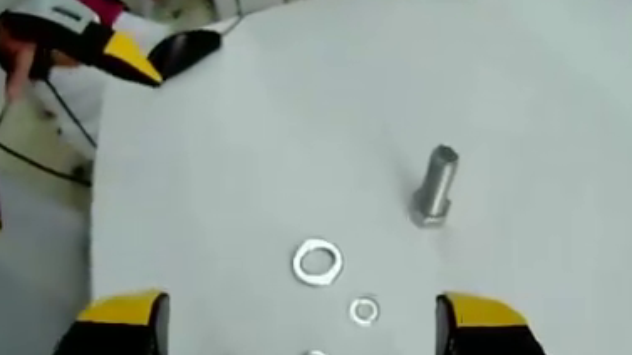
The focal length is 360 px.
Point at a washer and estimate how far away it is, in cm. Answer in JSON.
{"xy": [324, 278], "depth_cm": 22.8}
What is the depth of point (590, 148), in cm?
25.9
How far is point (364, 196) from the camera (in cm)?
26.8
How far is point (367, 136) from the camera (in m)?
0.310
